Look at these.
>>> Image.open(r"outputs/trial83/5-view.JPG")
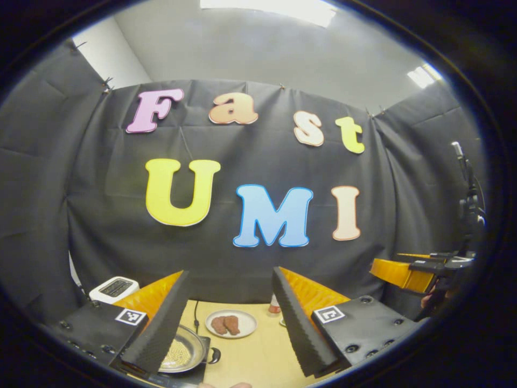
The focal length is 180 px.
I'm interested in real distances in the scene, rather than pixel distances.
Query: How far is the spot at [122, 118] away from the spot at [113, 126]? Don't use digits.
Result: Eight centimetres
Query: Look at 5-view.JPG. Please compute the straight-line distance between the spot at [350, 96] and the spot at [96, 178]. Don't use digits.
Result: Two hundred eighty-one centimetres
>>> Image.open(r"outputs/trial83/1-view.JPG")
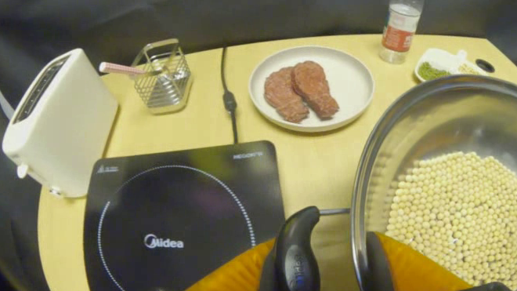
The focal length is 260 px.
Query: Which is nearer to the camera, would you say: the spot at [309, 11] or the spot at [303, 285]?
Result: The spot at [303, 285]
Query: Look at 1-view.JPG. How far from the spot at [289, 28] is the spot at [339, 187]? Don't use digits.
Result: Forty-one centimetres
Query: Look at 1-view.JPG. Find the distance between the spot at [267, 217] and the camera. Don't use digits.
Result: Twenty-five centimetres
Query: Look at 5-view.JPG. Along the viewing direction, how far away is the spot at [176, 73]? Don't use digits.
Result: One hundred fifty-four centimetres
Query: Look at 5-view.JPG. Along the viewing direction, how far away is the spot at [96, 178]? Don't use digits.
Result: Fifty-eight centimetres
